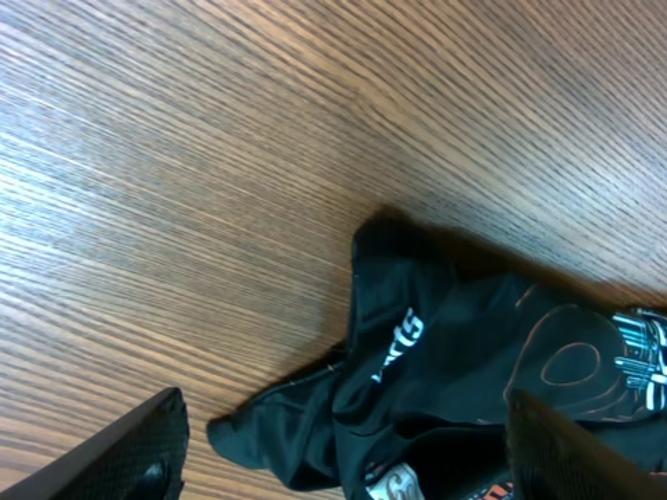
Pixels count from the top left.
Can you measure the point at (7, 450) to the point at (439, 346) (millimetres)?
209 mm
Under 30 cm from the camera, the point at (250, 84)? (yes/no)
Yes.
